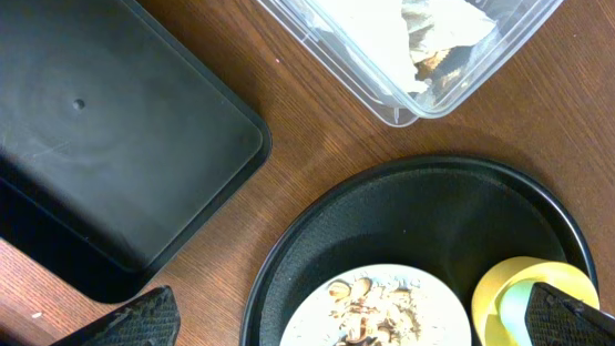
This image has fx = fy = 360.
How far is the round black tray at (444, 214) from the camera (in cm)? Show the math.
True size ≈ 30.4 cm
Opposite edges: (252, 291), (560, 205)
Size in pixels = √((560 - 252)² + (291 - 205)²) = 320 px
Distance = focal length × true size / size in pixels = 360 × 30.4 / 320 = 34.2 cm
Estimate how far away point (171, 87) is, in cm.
29.0
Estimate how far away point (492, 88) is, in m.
0.34
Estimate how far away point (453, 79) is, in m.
0.30
